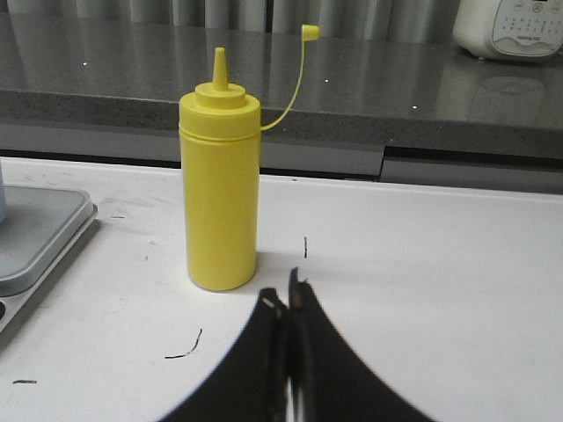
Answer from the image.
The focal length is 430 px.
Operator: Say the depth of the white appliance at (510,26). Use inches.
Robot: 33.2
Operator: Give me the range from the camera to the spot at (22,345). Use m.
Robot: 0.318
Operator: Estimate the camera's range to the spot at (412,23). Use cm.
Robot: 110.3
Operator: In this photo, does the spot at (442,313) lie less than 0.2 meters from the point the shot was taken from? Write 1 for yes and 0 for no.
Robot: 0
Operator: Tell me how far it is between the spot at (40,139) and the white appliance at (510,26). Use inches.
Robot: 33.4
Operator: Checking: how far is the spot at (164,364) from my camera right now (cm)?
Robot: 31.2
